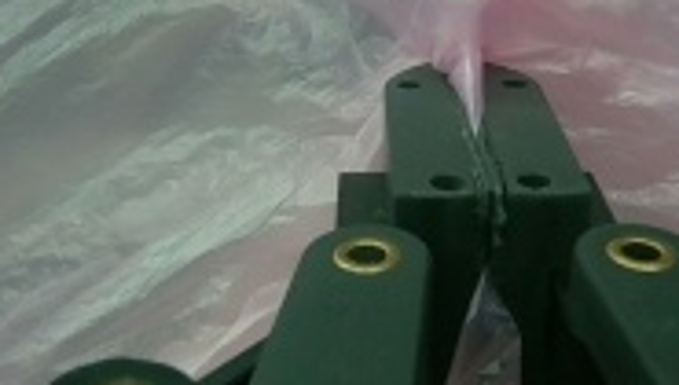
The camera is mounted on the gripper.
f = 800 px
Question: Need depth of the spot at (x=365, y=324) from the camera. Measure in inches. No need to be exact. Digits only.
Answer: 3

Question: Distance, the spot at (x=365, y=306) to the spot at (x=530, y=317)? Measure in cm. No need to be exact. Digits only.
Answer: 3

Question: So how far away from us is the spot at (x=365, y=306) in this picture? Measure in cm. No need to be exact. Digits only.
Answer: 7

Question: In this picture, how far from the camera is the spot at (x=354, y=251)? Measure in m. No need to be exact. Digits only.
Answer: 0.08

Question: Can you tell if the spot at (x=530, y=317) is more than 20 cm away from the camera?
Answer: No.

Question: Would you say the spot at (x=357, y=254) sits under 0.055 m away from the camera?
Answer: No.

